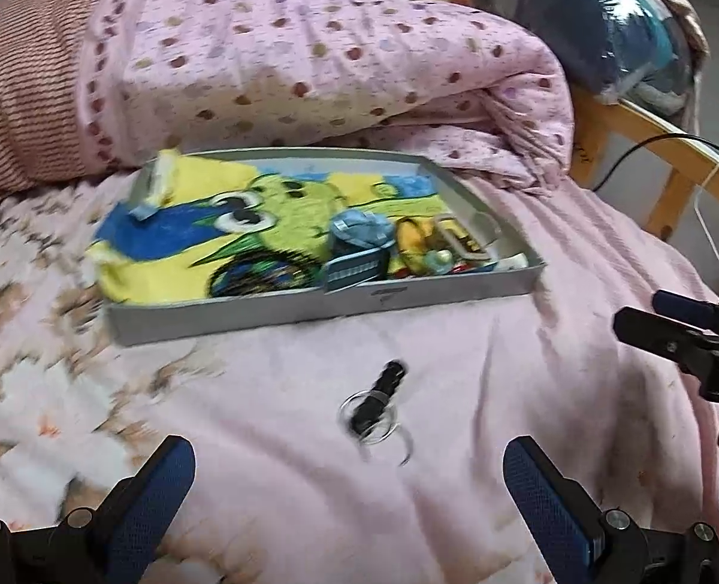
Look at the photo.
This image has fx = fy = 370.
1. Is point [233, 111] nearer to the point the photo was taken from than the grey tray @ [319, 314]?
Nope.
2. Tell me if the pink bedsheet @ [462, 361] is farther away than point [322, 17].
Nope.
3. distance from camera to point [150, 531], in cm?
6 cm.
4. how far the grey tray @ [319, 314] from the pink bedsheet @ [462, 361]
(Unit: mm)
99 mm.
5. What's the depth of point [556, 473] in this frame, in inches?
3 in.
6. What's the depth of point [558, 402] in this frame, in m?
0.22 m.
